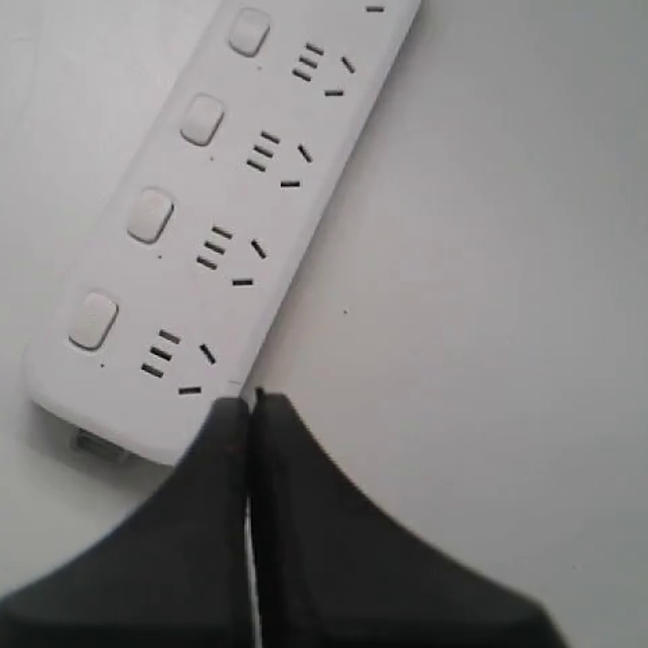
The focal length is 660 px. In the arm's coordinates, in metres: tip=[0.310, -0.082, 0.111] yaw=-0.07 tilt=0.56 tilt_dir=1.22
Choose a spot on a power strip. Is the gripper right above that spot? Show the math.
Power strip: pixel (181, 277)
Going straight down, the gripper lands at: (189, 442)
Error right in the picture ~ -0.006 m
Error up in the picture ~ 0.057 m
Picture right, in the arm's axes = (cos(yaw), sin(yaw)) = (cos(-0.07), sin(-0.07)) = (0.998, -0.070)
Picture up, in the arm's axes = (-sin(yaw), cos(yaw)) = (0.070, 0.998)
Move = error right * picture right + error up * picture up = -0.006 * (0.998, -0.070) + 0.057 * (0.070, 0.998) = (-0.002, 0.057) m
New position = tip + move = (0.310, -0.082) + (-0.002, 0.057) = (0.308, -0.025) m
Length of the move = sqrt((-0.002)**2 + 0.057**2) = 0.057 m
Lined up (within 0.02 m)? 0.057 >= 0.02, so no
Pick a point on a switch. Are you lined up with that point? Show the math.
Switch: pixel (201, 120)
Going straight down, the gripper lands at: (189, 442)
Error right in the picture ~ 0.001 m
Error up in the picture ~ 0.116 m
Picture right, in the arm's axes = (cos(yaw), sin(yaw)) = (cos(-0.07), sin(-0.07)) = (0.998, -0.070)
Picture up, in the arm's axes = (-sin(yaw), cos(yaw)) = (0.070, 0.998)
Move = error right * picture right + error up * picture up = 0.001 * (0.998, -0.070) + 0.116 * (0.070, 0.998) = (0.009, 0.116) m
New position = tip + move = (0.310, -0.082) + (0.009, 0.116) = (0.319, 0.034) m
Length of the move = sqrt(0.009**2 + 0.116**2) = 0.116 m
Lined up (within 0.02 m)? 0.116 >= 0.02, so no
